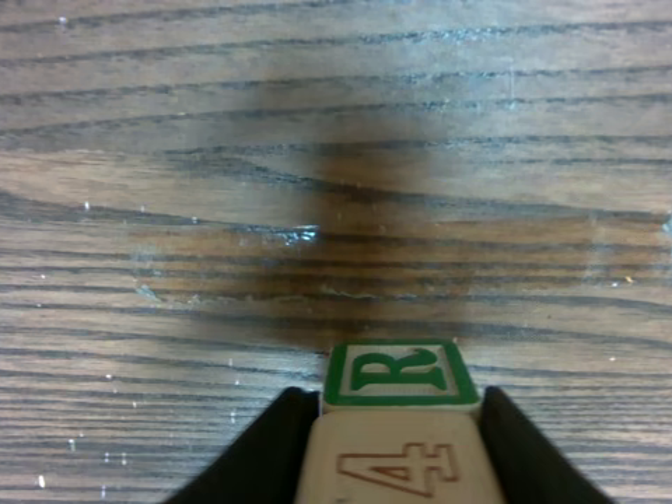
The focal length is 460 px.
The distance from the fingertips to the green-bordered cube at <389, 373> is 0.4 in.
